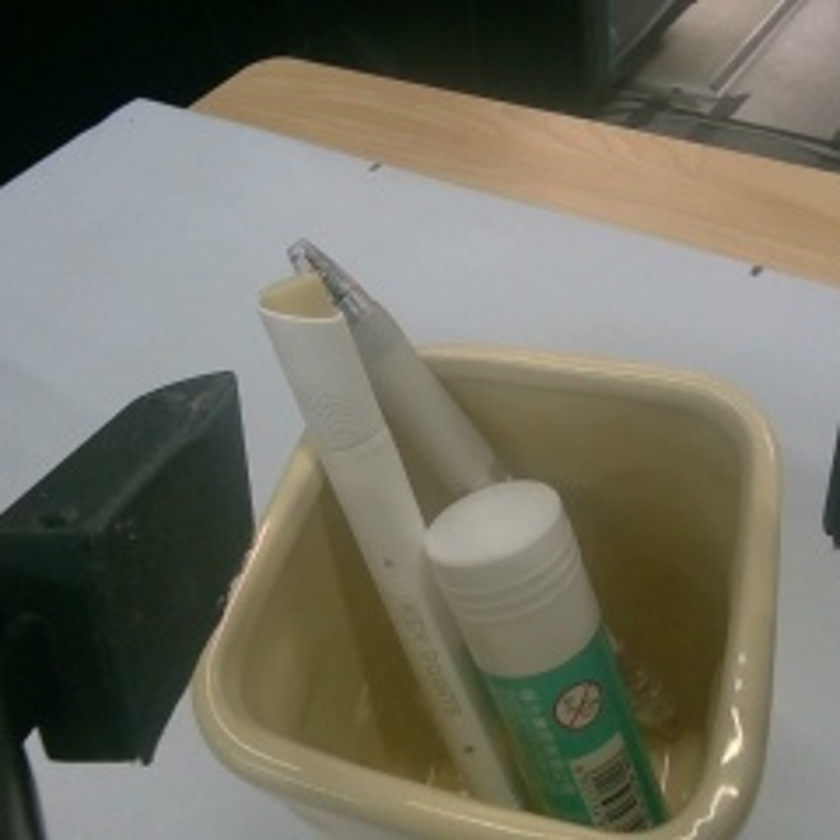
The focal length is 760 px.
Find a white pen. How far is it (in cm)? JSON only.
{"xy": [348, 435], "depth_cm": 12.7}
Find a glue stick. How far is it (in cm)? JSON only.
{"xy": [498, 537], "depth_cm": 12.9}
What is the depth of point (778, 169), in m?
0.375
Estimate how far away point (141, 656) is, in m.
0.072
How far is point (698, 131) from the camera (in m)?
1.538
